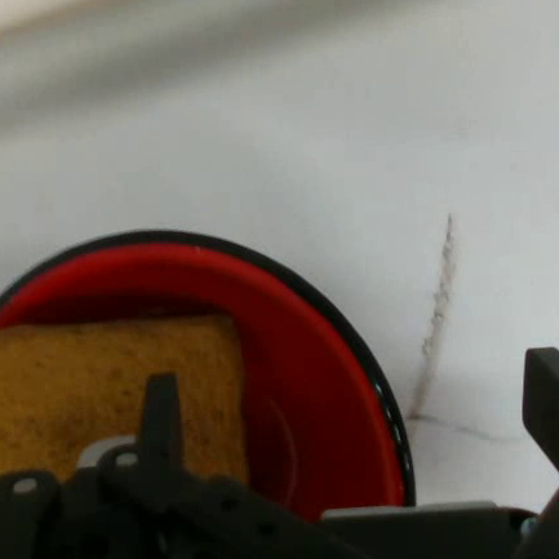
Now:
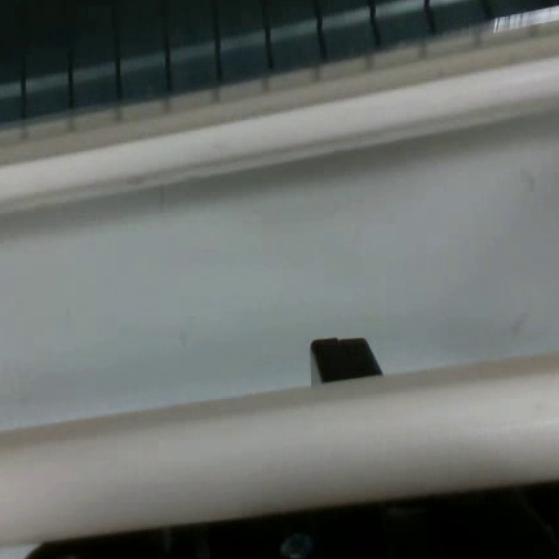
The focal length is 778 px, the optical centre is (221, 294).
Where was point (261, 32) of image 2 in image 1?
out of view
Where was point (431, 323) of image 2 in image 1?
out of view
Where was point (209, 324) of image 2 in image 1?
out of view
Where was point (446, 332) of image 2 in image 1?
out of view
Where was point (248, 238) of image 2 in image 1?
out of view
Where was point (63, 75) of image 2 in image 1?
out of view
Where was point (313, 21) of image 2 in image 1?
out of view
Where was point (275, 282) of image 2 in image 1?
out of view
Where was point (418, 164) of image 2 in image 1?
out of view
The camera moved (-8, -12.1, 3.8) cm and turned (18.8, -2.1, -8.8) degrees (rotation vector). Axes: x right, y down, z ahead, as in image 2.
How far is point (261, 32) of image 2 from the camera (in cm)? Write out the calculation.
Match in image 1: out of view, so can't triangulate
Depth ≈ 39.4 cm
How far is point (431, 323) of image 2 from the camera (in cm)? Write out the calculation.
Match in image 1: out of view, so can't triangulate
Depth ≈ 35.0 cm
